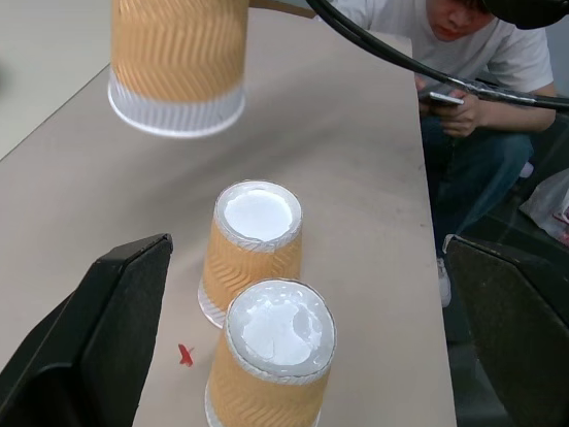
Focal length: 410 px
I need the actual distance from the spot at pixel (555, 293) to the spot at pixel (525, 305), not the on-screen one. (in centimetres) Format: JSON -> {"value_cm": 0.5}
Judging by depth only, is the seated person at (448, 36) nearer to the viewer than the spot at pixel (51, 194)? Format: JSON -> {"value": false}
Is the spot at pixel (555, 293) at less than 11 centimetres from the camera? Format: JSON -> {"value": true}
From the camera's point of view, is the spot at pixel (191, 281) more than 13 centimetres away? Format: JSON -> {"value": true}
